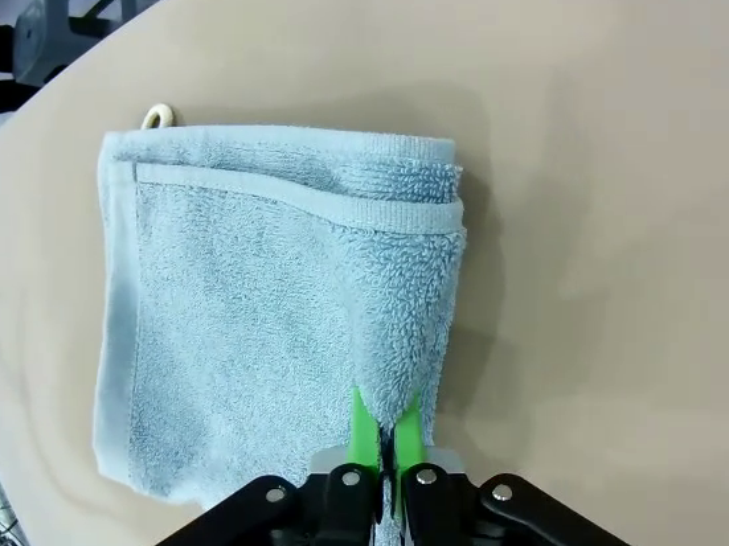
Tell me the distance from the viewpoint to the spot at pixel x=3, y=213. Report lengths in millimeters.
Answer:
309 millimeters
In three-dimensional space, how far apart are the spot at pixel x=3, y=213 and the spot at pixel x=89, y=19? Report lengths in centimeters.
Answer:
146.3 centimeters
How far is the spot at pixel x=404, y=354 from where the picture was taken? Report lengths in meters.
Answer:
0.128 meters
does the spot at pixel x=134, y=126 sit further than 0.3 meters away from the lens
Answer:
no
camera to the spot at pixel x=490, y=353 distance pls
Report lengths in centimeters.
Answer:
15.1 centimeters
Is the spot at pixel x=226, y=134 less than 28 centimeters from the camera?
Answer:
yes
